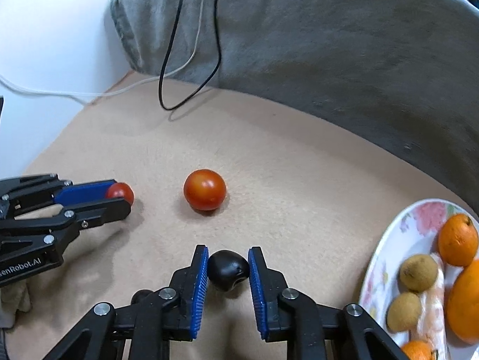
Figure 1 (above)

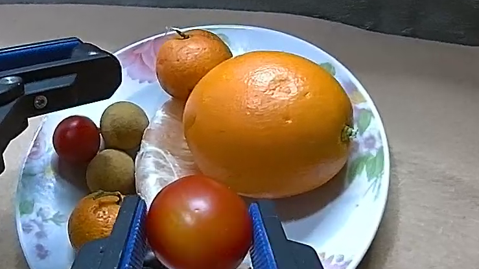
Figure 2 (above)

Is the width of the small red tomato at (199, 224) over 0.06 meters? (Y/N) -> N
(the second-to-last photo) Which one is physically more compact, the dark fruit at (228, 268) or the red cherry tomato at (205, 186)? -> the dark fruit
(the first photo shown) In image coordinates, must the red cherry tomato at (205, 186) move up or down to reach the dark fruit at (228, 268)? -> down
